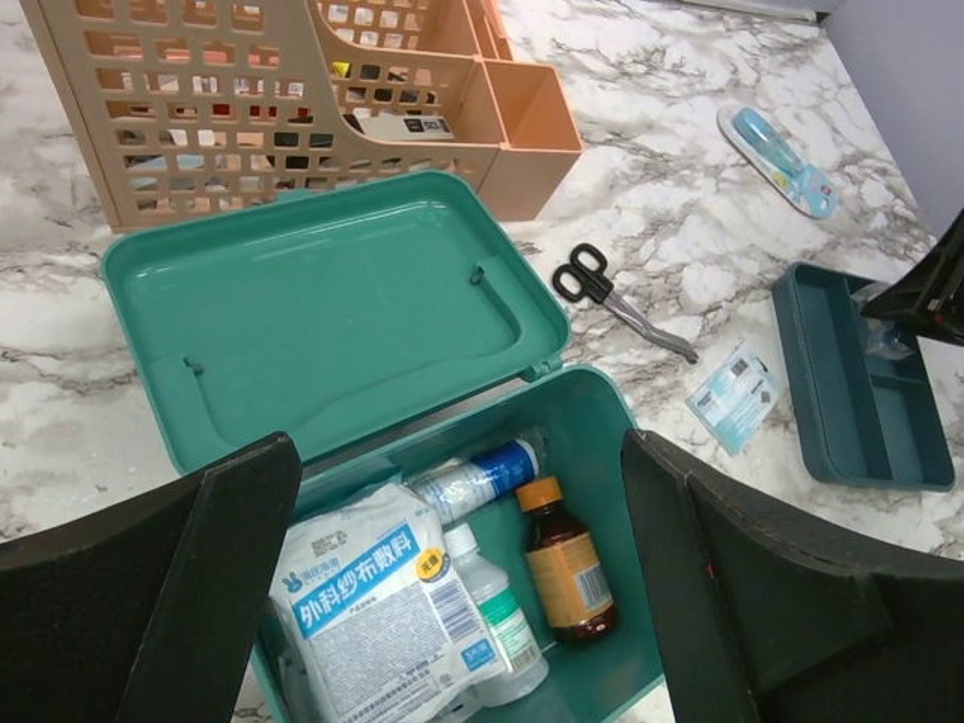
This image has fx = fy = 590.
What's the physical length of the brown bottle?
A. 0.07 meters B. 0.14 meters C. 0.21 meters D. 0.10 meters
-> D. 0.10 meters
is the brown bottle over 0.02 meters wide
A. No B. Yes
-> B. Yes
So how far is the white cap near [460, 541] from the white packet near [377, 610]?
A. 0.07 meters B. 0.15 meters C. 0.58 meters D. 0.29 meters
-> A. 0.07 meters
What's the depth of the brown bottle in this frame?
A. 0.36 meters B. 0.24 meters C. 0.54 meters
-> A. 0.36 meters
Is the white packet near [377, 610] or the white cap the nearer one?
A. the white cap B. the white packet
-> B. the white packet
